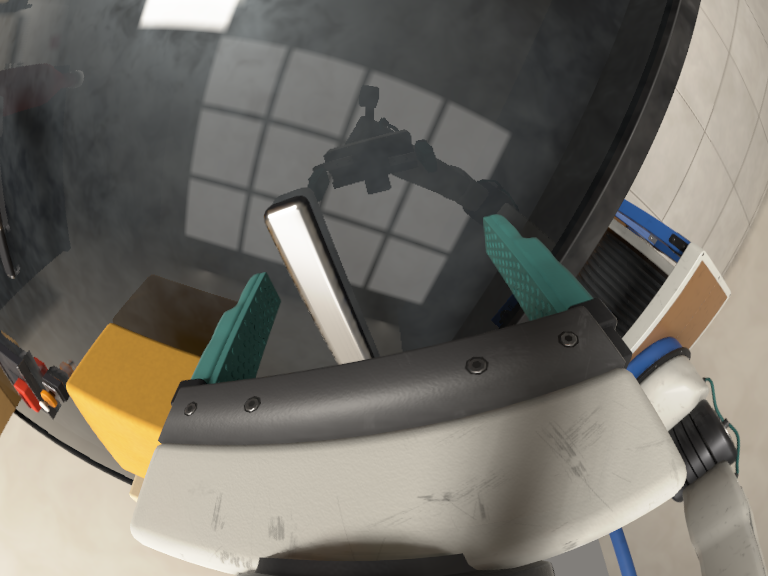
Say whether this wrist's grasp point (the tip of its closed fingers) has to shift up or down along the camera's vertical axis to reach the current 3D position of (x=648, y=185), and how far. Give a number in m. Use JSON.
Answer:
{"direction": "up", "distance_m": 0.471}

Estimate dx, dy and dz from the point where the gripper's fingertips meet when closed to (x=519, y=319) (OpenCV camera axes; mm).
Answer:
(137, 44, 130)

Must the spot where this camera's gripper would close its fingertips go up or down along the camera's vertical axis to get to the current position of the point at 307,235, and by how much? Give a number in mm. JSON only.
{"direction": "up", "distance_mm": 23}

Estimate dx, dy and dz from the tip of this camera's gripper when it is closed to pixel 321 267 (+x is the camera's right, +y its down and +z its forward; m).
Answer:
(-0.042, -0.002, 0.074)

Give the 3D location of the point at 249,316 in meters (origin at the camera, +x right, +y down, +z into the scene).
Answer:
(-0.059, 0.012, 0.126)

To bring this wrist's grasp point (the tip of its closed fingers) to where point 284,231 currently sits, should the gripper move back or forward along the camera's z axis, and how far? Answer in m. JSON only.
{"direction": "forward", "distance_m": 0.055}

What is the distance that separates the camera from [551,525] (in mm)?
30

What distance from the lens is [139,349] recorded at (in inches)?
10.51

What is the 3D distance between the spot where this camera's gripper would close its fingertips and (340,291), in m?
0.10

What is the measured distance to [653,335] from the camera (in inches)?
14.29

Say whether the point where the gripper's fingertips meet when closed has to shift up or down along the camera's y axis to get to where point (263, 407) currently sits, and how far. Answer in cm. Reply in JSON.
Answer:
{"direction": "down", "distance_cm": 4.0}

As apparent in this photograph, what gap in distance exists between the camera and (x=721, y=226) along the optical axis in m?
1.14

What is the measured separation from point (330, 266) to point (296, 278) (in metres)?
0.03

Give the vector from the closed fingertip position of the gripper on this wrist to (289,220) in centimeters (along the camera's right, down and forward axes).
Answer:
(-6.0, -3.3, 5.1)

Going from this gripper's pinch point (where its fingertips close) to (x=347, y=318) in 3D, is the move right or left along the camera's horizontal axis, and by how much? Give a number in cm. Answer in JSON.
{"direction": "left", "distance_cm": 2.6}

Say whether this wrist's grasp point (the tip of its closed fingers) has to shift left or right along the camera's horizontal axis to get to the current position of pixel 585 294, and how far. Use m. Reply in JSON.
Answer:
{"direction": "right", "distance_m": 0.066}

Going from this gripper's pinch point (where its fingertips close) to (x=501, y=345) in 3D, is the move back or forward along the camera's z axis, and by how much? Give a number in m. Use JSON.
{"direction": "back", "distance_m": 0.091}

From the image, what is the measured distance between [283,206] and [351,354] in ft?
0.48

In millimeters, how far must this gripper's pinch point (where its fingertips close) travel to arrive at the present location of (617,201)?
227

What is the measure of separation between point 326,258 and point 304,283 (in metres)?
0.03
